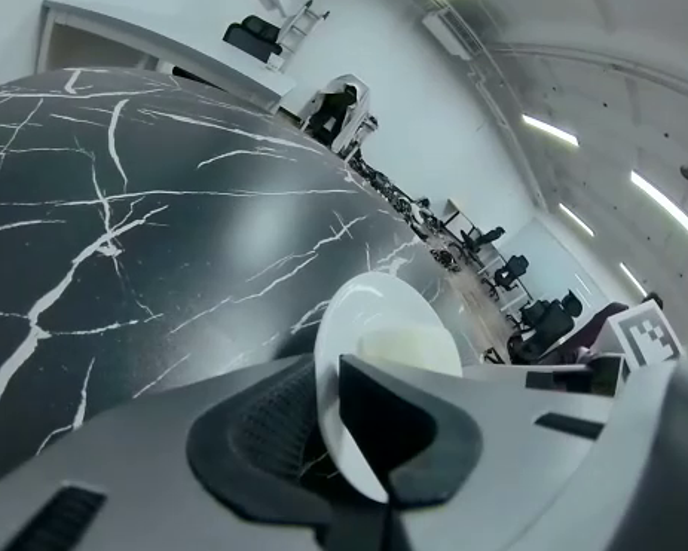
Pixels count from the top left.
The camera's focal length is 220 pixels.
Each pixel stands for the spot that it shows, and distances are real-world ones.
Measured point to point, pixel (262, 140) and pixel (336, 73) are 159 in apart.
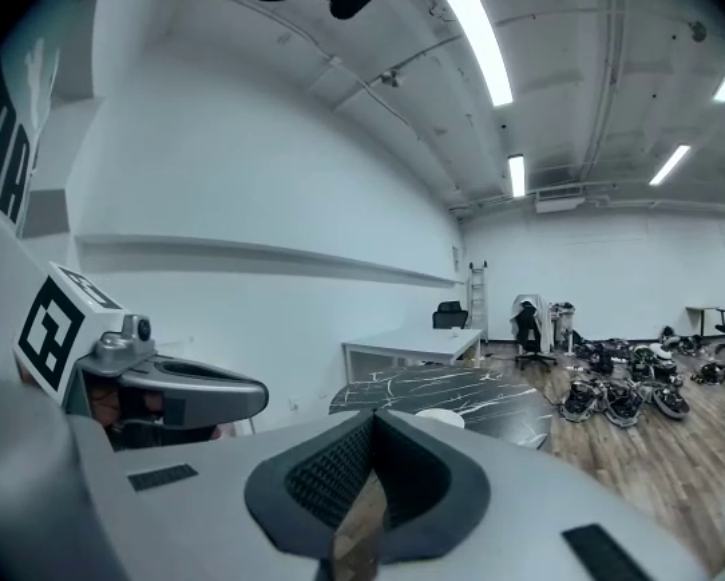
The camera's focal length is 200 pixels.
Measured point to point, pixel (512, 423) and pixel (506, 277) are 172 in apart.
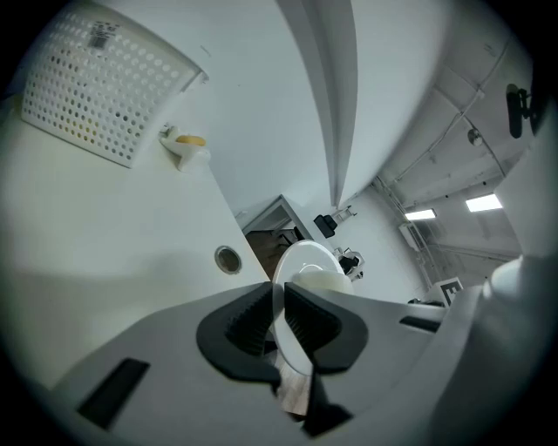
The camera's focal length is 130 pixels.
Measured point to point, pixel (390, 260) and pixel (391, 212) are 65 in apart.
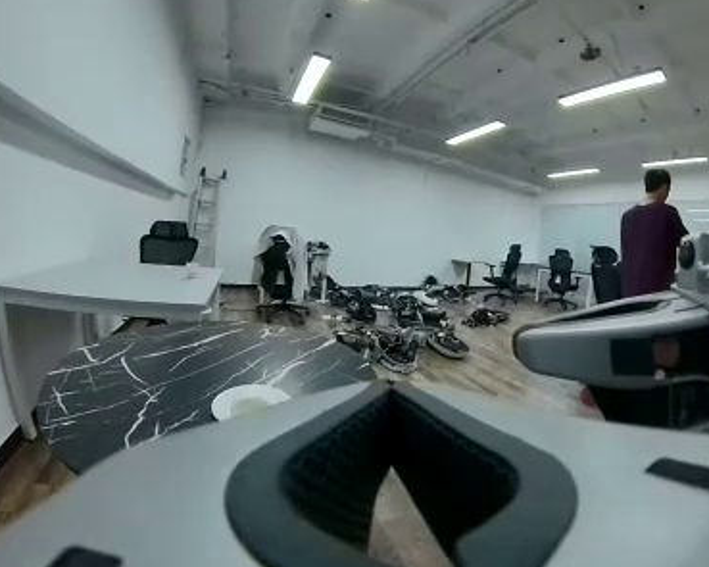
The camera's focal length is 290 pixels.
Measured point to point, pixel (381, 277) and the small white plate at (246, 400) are 186 in apart.
